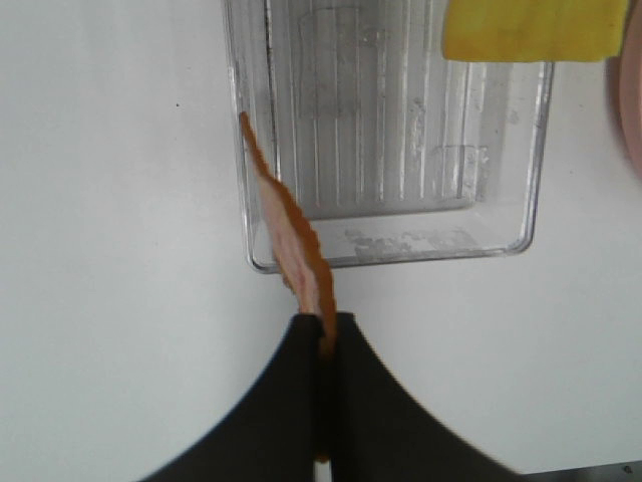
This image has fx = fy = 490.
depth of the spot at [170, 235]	262 mm.
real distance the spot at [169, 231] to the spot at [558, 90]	217 mm.
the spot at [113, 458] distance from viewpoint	301 mm.
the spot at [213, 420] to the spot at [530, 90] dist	259 mm.
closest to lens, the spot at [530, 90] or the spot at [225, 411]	The spot at [530, 90].
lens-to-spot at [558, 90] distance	261 mm.
